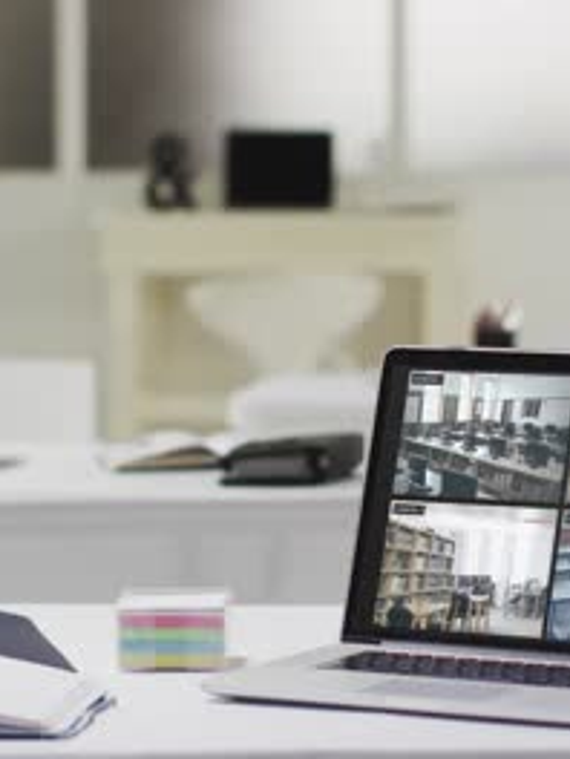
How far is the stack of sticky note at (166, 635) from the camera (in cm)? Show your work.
Edges: (116, 631), (226, 631)
Real span: about 9.2 cm
Span in pixels = 226 - 116 = 110 px
Focal length: about 2550 px
Distance from the camera = focal length * real span / span in pixels = 2550 * 9.2 / 110 = 213.3 cm
